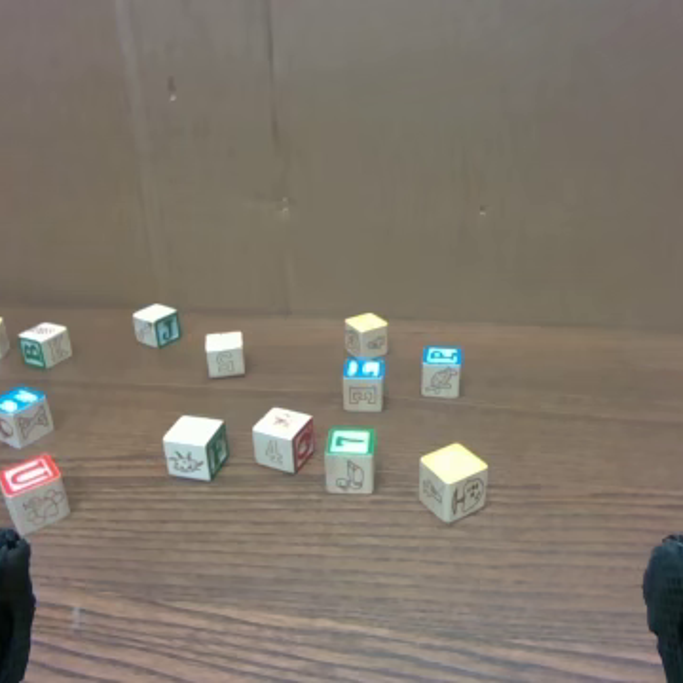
A person stands across from the camera looking straight at it. To that person, is the blue-topped cube at (441, 357) on the right or left side of the pale cube at (31, 480)?
left
Which direction, right or left, do you sweep the blue-topped cube at (441, 357) to get it closer to the gripper, as the camera sees it?
left
Cutting the print down the middle and keeping only the right piece, would you still have most of the pale cube at (31, 480)?
no
